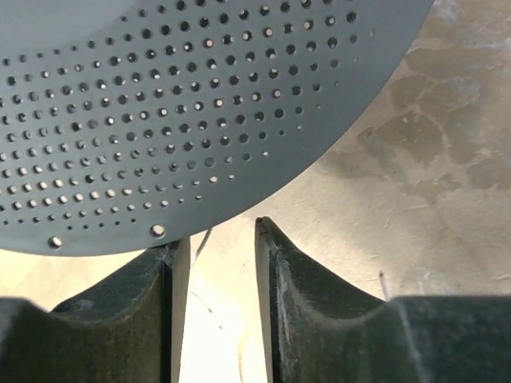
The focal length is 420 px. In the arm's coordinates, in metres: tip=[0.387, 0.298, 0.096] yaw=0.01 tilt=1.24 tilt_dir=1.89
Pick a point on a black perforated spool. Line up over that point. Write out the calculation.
Black perforated spool: at (85, 144)
Spot straight below the gripper: (221, 224)
Error right in the image ≈ 0.007 m, ignoring height (the point only appears left of the landing spot because of the viewpoint)
Error up in the image ≈ 0.014 m
Image right, in the arm's axes = (cos(yaw), sin(yaw)) = (cos(0.01), sin(0.01)) = (1.000, 0.010)
Image up, in the arm's axes = (-sin(yaw), cos(yaw)) = (-0.010, 1.000)
Move = error right × image right + error up × image up = 0.007 × (1.000, 0.010) + 0.014 × (-0.010, 1.000) = (0.007, 0.014) m
New position = tip + move = (0.387, 0.298) + (0.007, 0.014) = (0.394, 0.312) m
Length of the move = √(0.007² + 0.014²) = 0.016 m
Lined up already (within 0.02 m)? 0.016 < 0.02, so yes
